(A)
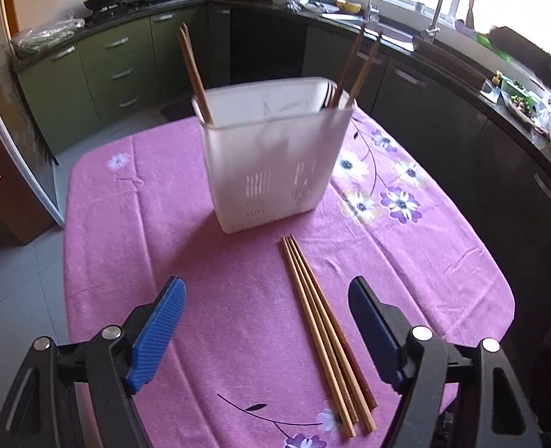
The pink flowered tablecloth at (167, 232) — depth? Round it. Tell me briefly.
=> Roughly 0.31 m from the viewpoint.
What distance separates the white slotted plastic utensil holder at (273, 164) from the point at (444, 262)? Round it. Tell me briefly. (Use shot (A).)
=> 0.28 m or so.
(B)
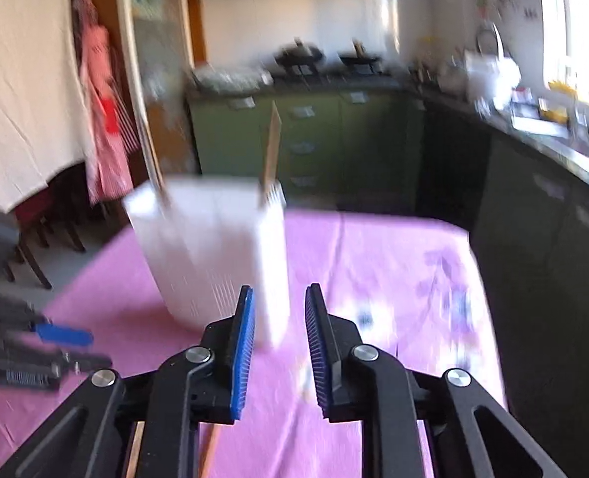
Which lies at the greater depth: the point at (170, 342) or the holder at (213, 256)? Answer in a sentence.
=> The more distant is the point at (170, 342).
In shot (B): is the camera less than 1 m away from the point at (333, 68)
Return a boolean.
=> false
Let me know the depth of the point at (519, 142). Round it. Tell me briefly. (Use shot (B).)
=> Maybe 0.69 m.
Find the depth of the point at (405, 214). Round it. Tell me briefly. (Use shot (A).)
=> 0.36 m.
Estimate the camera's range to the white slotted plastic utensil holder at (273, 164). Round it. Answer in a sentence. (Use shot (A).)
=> It's 0.24 m away.
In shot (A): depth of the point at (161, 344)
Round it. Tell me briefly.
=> About 0.08 m.
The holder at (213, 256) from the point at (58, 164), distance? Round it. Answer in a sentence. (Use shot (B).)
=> They're about 1.20 m apart.
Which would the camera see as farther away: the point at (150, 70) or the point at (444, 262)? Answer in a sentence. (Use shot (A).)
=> The point at (150, 70) is farther.
